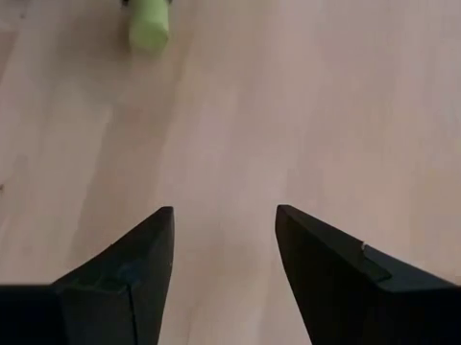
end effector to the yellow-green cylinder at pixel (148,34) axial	0.164 m
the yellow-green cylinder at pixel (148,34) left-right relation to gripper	left
